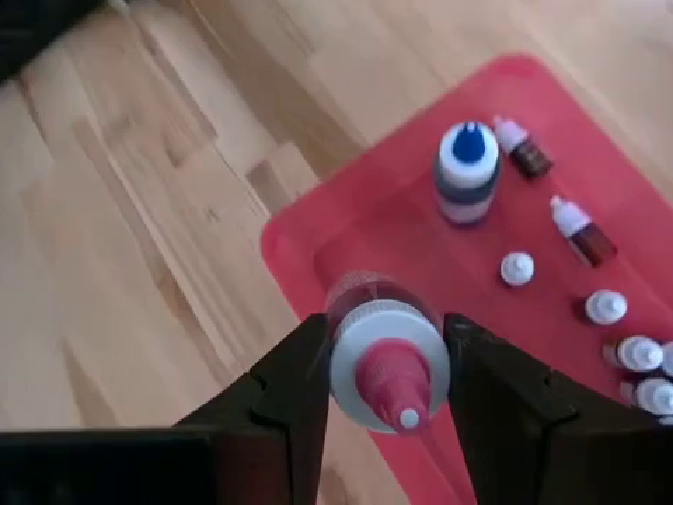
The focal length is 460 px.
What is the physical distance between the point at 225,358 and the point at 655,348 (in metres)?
0.265

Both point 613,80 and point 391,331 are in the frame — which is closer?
point 391,331

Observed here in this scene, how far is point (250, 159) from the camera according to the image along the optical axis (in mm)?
348

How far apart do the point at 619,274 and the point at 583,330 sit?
0.041m

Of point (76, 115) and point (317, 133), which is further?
point (76, 115)

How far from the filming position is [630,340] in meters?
0.240

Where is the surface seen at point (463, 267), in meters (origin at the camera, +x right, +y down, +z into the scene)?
(0.083, 0.010, 0.297)

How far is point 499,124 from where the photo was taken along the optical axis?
0.292 meters

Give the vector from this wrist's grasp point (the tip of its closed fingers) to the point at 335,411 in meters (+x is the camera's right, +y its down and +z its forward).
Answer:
(-0.014, 0.087, 0.194)

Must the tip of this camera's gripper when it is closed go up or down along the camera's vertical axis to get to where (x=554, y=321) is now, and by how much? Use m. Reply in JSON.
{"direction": "down", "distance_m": 0.024}

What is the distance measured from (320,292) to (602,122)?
0.217 meters

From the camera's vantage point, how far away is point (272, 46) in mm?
359

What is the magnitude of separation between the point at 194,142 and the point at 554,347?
0.300 m

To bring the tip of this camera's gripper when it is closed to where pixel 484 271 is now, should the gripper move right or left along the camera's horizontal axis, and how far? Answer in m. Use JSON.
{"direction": "right", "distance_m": 0.083}

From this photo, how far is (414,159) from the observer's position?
1.026ft

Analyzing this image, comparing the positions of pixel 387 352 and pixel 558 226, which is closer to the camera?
pixel 387 352

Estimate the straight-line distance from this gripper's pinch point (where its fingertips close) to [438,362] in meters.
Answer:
0.016

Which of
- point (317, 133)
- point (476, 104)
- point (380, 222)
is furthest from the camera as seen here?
point (317, 133)

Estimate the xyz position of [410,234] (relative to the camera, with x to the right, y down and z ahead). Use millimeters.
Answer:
(50, -12, 308)

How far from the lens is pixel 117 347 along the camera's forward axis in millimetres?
351

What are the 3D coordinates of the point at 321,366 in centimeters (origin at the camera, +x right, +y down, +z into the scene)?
(-0.3, 2.1, 8.5)

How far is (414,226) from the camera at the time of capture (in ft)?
1.011

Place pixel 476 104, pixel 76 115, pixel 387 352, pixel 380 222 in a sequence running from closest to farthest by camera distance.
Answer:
pixel 387 352
pixel 476 104
pixel 380 222
pixel 76 115

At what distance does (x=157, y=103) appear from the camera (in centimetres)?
37.7

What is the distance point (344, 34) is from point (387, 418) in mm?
328

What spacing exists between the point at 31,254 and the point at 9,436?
1.366 feet

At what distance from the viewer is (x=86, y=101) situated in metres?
0.396
